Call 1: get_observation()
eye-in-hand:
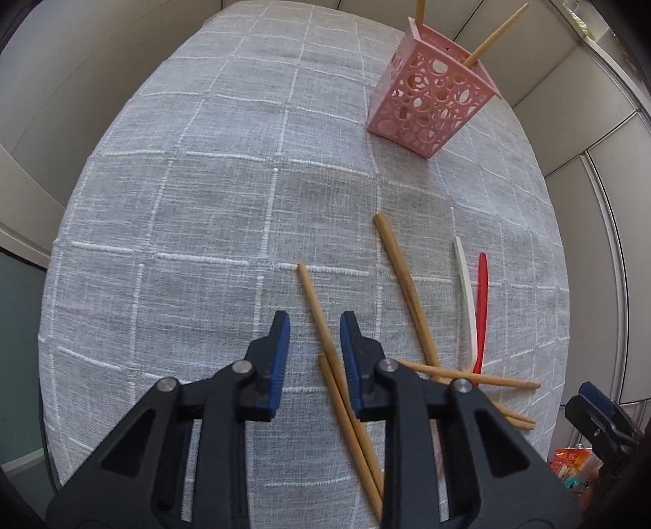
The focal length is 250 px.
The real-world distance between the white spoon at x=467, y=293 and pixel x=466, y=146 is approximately 6.7 inches.
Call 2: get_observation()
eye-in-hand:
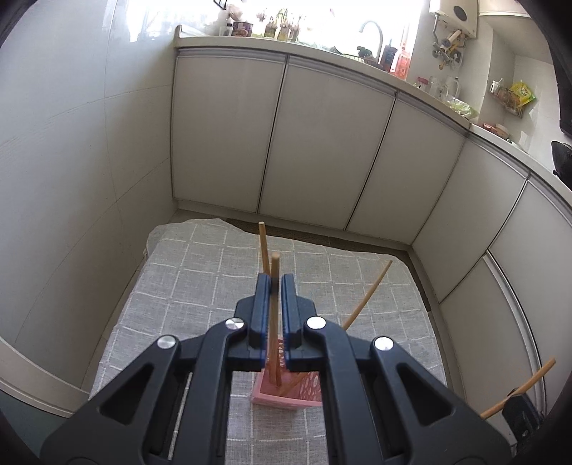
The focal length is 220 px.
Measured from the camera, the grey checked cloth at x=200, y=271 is 14.1 inches away.
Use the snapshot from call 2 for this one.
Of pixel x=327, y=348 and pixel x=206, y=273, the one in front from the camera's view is pixel x=327, y=348.
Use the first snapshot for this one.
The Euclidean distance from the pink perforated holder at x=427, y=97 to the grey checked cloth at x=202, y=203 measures 6.4 inches.
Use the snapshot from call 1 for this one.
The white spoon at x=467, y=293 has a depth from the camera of 6.2 inches.
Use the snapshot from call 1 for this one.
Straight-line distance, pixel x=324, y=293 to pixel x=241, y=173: 3.4 inches.
